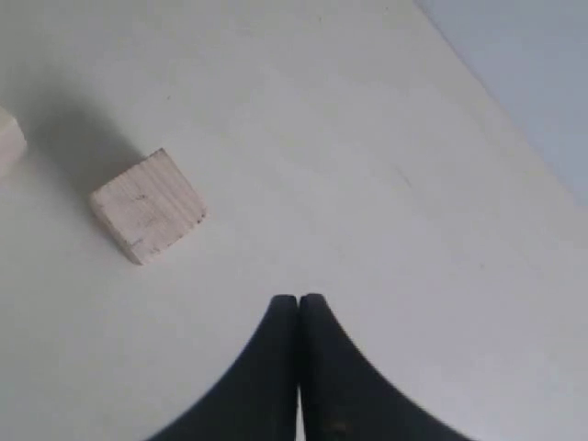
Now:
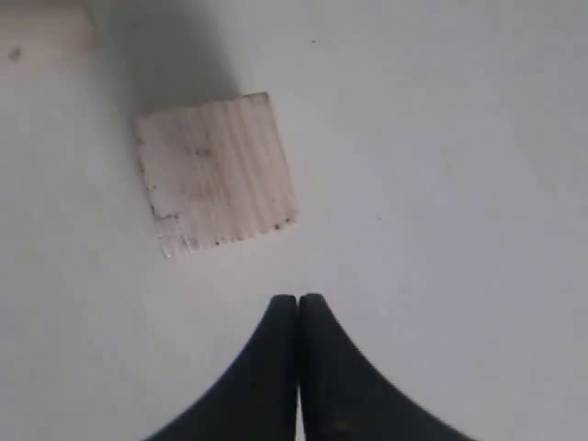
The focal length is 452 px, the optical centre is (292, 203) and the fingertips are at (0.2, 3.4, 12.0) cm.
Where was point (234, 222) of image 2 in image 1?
[175, 229]
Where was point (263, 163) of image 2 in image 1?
[176, 189]
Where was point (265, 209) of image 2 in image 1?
[188, 214]
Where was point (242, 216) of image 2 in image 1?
[177, 224]
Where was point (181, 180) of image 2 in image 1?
[135, 218]
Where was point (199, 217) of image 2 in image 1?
[154, 234]
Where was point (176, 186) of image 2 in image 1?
[134, 223]
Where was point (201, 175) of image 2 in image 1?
[145, 210]
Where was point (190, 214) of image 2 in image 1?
[148, 235]
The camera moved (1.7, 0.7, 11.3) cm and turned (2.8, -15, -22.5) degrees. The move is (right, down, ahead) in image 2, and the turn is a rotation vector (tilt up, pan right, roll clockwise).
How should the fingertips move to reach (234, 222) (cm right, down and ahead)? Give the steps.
Same point in image 1: (175, 229)
Lens distortion: small
Without the rotation = (175, 229) rotated by (-2.8, 15, 22.5) degrees = (288, 227)
Disparity in x = 288 − 234 = 54 px
Pixels from centre = 288 − 292 = -4 px
Depth = (focal length × move right − pixels from centre × move ahead) ÷ disparity = (452 × 1.7 − (-4) × 11.3) ÷ 54 = (768.4 − (-45.2)) ÷ 54 = 813.6 ÷ 54 = 15.1 cm
Right of the camera = (x − centre x) × depth ÷ focal length = (234 − 292) × 15.1 ÷ 452 = -1.9 cm
Down from the camera = (y − centre y) × depth ÷ focal length = (222 − 203) × 15.1 ÷ 452 = 0.6 cm
From the fingertips = (right, down, depth) − fingertips = (-1.9, 0.6, 15.1) − (0.2, 3.4, 12.0) = (-2.1, -2.8, 3.1) cm
Between the fingers? no
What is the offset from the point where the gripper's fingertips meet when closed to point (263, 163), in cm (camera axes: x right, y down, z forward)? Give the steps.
Same point in image 1: (176, 189)
Lens distortion: small
Without the rotation = (176, 189) rotated by (-2.8, 15, 22.5) degrees = (303, 191)
Disparity in x = 303 − 263 = 40 px
Pixels from centre = 303 − 292 = 11 px
Depth = (focal length × move right − pixels from centre × move ahead) ÷ disparity = (452 × 1.7 − 11 × 11.3) ÷ 40 = (768.4 − 124.3) ÷ 40 = 644.1 ÷ 40 = 16.1 cm
Right of the camera = (x − centre x) × depth ÷ focal length = (263 − 292) × 16.1 ÷ 452 = -1.0 cm
Down from the camera = (y − centre y) × depth ÷ focal length = (163 − 203) × 16.1 ÷ 452 = -1.4 cm
From the fingertips = (right, down, depth) − fingertips = (-1.0, -1.4, 16.1) − (0.2, 3.4, 12.0) = (-1.2, -4.8, 4.1) cm
Between the fingers? no
